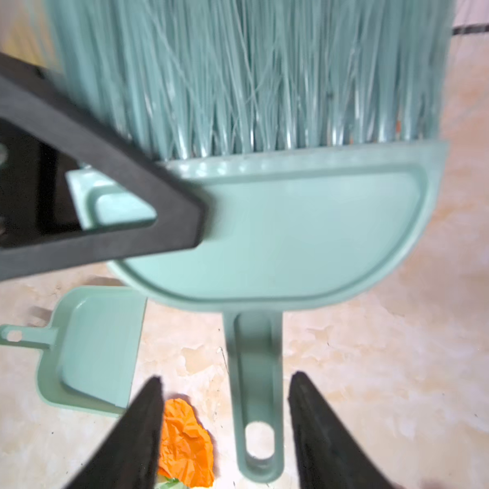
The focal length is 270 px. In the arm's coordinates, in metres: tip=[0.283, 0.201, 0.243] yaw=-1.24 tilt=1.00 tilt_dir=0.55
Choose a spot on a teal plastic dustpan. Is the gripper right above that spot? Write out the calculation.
Teal plastic dustpan: at (88, 342)
Spot straight below the gripper: (238, 389)
Error right in the image ~ -0.272 m
Error up in the image ~ 0.057 m
Image right, in the arm's axes = (cos(yaw), sin(yaw)) = (cos(-1.24), sin(-1.24)) = (0.325, -0.946)
Image up, in the arm's axes = (-sin(yaw), cos(yaw)) = (0.946, 0.325)
Move = error right * image right + error up * image up = -0.272 * (0.325, -0.946) + 0.057 * (0.946, 0.325) = (-0.034, 0.276) m
New position = tip + move = (0.283, 0.201) + (-0.034, 0.276) = (0.249, 0.477) m
Distance to move = sqrt((-0.034)**2 + 0.276**2) = 0.278 m
Lined up (within 0.02 m)? 0.278 >= 0.02, so no
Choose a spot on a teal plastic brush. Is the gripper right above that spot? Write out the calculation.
Teal plastic brush: at (281, 99)
Spot straight below the gripper: (238, 389)
Error right in the image ~ 0.034 m
Error up in the image ~ 0.072 m
Image right, in the arm's axes = (cos(yaw), sin(yaw)) = (cos(-1.24), sin(-1.24)) = (0.325, -0.946)
Image up, in the arm's axes = (-sin(yaw), cos(yaw)) = (0.946, 0.325)
Move = error right * image right + error up * image up = 0.034 * (0.325, -0.946) + 0.072 * (0.946, 0.325) = (0.079, -0.009) m
New position = tip + move = (0.283, 0.201) + (0.079, -0.009) = (0.362, 0.192) m
Distance to move = sqrt(0.079**2 + (-0.009)**2) = 0.080 m
Lined up (within 0.02 m)? 0.080 >= 0.02, so no
